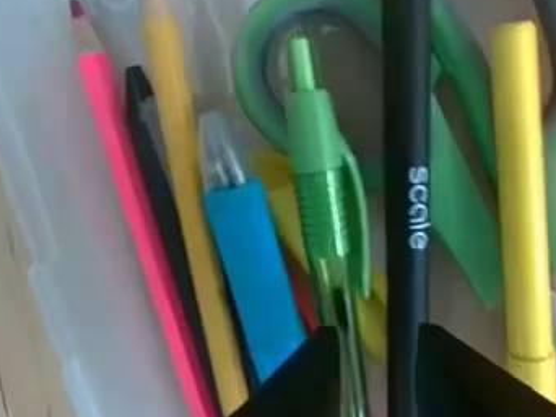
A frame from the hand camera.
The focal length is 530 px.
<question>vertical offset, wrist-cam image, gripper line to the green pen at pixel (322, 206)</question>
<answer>Up by 1.0 in.</answer>
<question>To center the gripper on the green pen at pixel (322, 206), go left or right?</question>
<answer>Left.</answer>
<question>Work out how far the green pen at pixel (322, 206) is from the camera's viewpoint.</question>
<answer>4.4 in.</answer>
